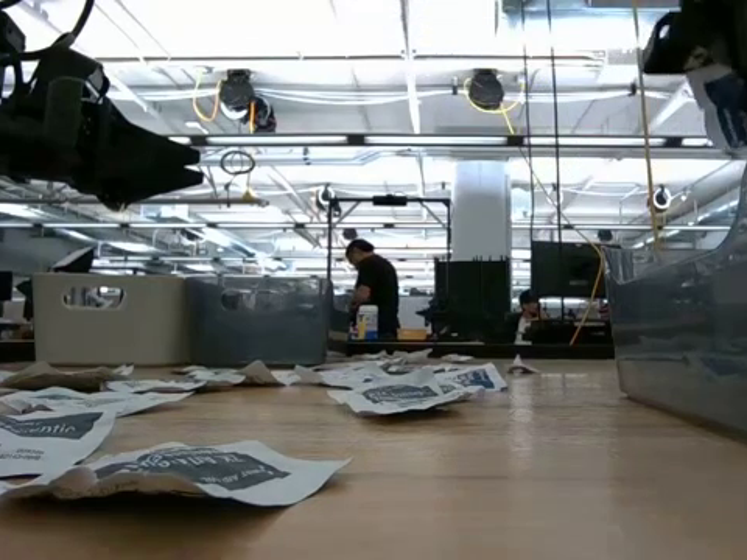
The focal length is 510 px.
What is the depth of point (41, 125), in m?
0.347
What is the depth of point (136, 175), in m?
0.482
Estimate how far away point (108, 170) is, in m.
0.396
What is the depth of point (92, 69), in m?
0.423
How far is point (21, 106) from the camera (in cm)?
40.6
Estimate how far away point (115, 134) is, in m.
0.406
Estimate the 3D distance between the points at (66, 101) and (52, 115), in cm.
1.4
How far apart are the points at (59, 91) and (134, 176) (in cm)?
13.5
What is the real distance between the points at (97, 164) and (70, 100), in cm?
4.7
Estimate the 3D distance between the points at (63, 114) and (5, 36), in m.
0.147
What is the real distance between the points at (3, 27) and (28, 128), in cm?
9.8
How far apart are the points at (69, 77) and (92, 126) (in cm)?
3.8
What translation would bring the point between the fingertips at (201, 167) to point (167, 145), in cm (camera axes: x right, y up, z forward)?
-0.7, 0.8, -4.7
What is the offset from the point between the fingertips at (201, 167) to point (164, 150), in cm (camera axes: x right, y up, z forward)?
-0.9, 0.3, -4.8
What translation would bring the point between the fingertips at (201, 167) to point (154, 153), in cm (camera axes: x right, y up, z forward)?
-1.4, 0.0, -5.2
